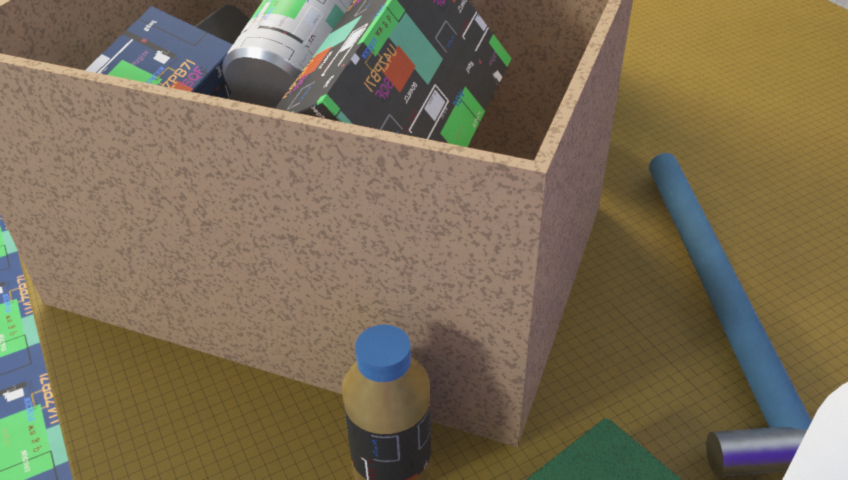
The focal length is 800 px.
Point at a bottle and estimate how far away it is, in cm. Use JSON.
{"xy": [387, 408], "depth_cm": 43.9}
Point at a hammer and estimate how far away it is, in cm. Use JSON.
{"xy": [742, 339], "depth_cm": 55.5}
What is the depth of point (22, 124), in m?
0.490
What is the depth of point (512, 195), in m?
0.388
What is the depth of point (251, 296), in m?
0.518
